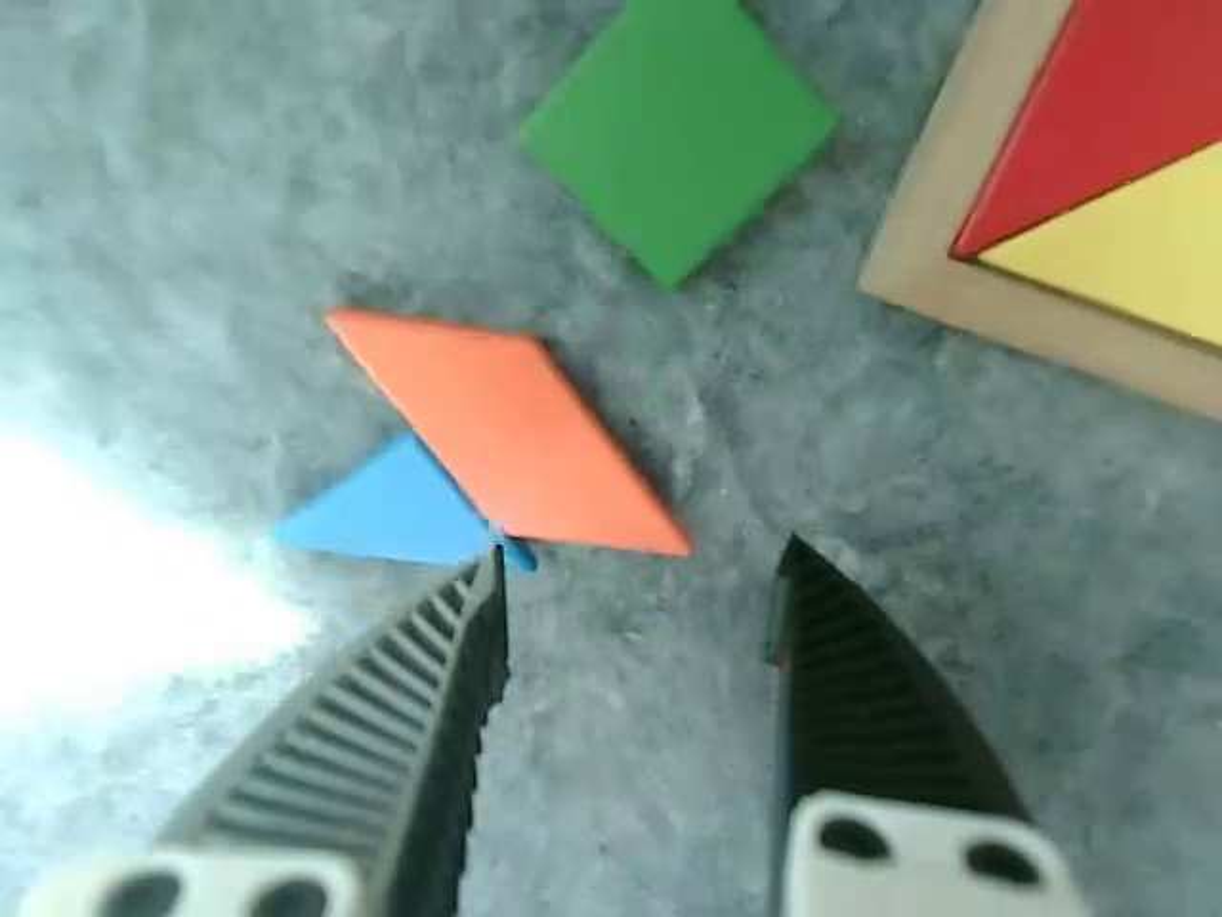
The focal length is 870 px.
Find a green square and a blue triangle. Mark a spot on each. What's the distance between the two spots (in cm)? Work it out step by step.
Green square: pixel (676, 125), depth ≈ 11.8 cm
Blue triangle: pixel (396, 511), depth ≈ 14.3 cm
Gap across the image ≈ 7.0 cm
Depth gap = 14.3 - 11.8 = 2.5 cm
Straight-line distance = sqrt(gap across the image^2 + depth gap^2) = sqrt(7.0^2 + 2.5^2) = 7.4 cm
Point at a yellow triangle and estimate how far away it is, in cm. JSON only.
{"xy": [1138, 249], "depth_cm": 12.4}
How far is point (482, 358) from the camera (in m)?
0.13
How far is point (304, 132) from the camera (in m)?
0.13
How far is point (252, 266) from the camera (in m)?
0.14
